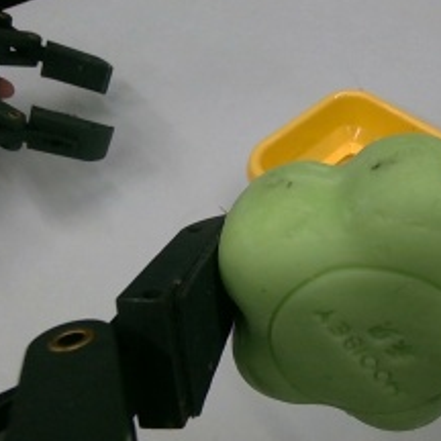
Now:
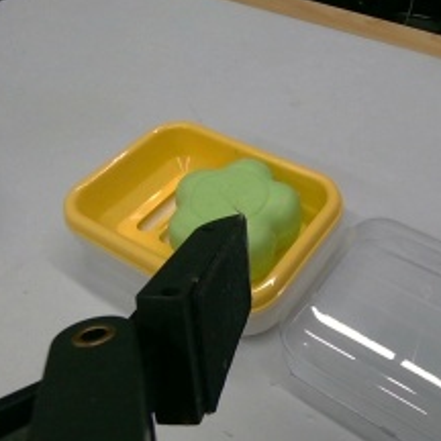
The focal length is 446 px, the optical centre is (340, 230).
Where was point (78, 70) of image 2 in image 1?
[243, 24]
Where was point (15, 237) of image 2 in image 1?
[190, 183]
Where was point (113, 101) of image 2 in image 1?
[276, 59]
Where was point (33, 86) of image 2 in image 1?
[203, 37]
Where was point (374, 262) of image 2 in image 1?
out of view
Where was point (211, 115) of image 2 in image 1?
[372, 84]
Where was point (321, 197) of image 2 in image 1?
out of view
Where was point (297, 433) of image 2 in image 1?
out of view
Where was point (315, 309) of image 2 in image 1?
out of view
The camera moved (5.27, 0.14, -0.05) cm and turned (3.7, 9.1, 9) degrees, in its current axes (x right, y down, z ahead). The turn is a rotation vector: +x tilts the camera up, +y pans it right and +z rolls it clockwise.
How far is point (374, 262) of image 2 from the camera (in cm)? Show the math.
In image 1: out of view, so can't triangulate
Depth by eye: about 24.5 cm
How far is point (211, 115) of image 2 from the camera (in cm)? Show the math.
In image 1: (372, 84)
Lens distortion: small
Without the rotation = (372, 84) rotated by (-3.7, -9.1, -9) degrees = (281, 117)
Disparity in x = 281 - 211 = 70 px
Pixels from centre = 281 - 340 = -59 px
Depth = (focal length * move right - pixels from centre * move ahead) / disparity = (446 * 5.27 - (-59) * (-0.05)) / 70 = (2350.42 - 2.95) / 70 = 2347.47 / 70 = 33.5 cm
